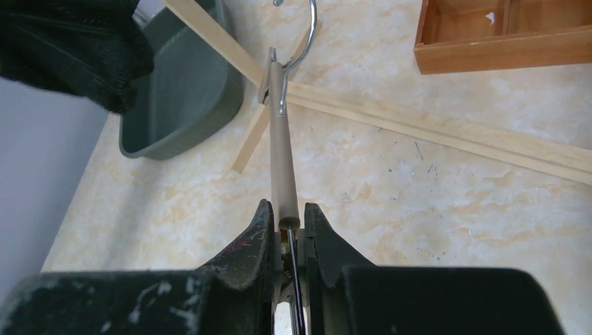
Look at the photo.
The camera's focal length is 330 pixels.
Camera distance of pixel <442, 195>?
33.7 cm

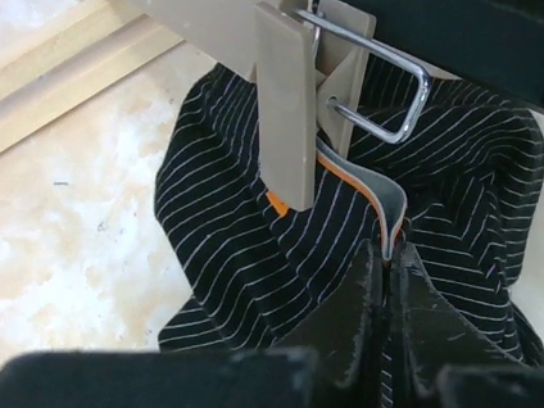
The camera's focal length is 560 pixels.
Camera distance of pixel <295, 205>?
14.2 cm

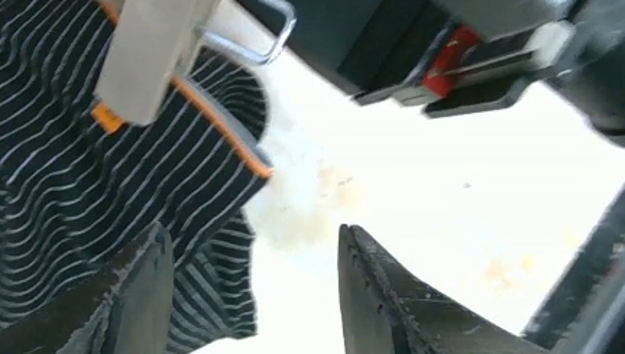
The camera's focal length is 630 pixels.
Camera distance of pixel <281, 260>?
31.3 cm

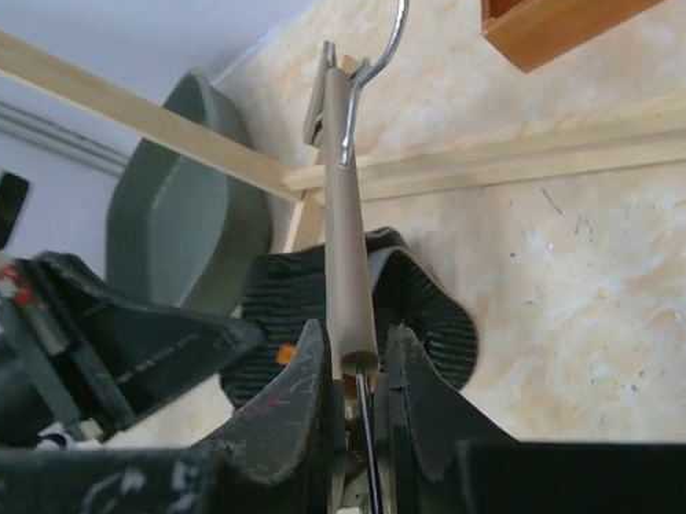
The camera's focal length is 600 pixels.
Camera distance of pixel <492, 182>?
37.5 cm

